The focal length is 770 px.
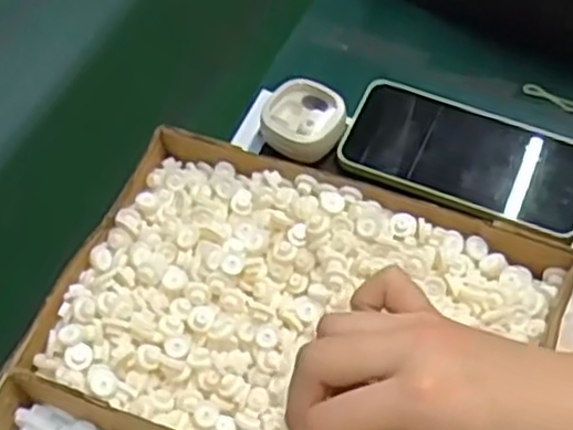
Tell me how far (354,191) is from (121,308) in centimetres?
14.3

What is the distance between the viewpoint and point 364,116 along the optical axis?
51.8 cm

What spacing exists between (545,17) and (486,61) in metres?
0.053

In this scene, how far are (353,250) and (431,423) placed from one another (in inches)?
5.90

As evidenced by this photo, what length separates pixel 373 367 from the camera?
30.3 cm

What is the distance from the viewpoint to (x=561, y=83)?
52.8 cm

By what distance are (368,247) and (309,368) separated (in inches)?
4.83

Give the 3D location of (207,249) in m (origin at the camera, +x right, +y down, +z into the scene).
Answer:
(-0.043, 0.019, 0.421)

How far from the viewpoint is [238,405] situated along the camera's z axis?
1.329ft

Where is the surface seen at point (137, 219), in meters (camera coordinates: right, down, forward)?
(-0.082, 0.003, 0.431)

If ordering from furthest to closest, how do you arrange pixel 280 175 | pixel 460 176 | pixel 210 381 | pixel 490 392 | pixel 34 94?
pixel 34 94 > pixel 460 176 > pixel 280 175 > pixel 210 381 > pixel 490 392

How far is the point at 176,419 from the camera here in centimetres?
39.3

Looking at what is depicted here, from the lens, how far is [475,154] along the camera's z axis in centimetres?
50.3

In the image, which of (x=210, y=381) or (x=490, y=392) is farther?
(x=210, y=381)

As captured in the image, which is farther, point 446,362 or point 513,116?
point 513,116

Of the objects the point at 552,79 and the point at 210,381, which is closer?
the point at 210,381

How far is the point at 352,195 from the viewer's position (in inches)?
17.22

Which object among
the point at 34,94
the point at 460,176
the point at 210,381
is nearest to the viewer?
the point at 210,381

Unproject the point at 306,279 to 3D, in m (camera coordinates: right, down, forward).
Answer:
(0.012, 0.036, 0.430)

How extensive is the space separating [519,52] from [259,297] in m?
0.269

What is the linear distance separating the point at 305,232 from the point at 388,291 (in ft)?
0.304

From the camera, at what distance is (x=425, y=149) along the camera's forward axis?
19.92 inches

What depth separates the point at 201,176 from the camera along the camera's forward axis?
458 mm
